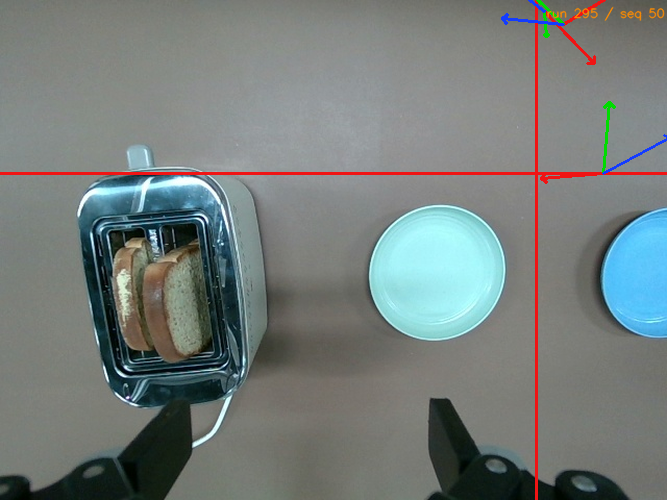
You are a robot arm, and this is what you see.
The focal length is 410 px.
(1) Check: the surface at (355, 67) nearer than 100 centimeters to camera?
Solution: yes
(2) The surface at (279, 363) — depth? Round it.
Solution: approx. 61 centimeters
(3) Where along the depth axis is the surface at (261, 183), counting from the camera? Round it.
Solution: approx. 57 centimeters
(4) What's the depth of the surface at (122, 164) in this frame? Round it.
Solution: approx. 56 centimeters
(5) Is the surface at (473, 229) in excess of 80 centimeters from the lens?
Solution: no
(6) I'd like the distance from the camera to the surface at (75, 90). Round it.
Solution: approx. 54 centimeters
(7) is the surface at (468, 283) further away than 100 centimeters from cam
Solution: no
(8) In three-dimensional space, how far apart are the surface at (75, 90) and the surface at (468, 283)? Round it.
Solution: approx. 61 centimeters
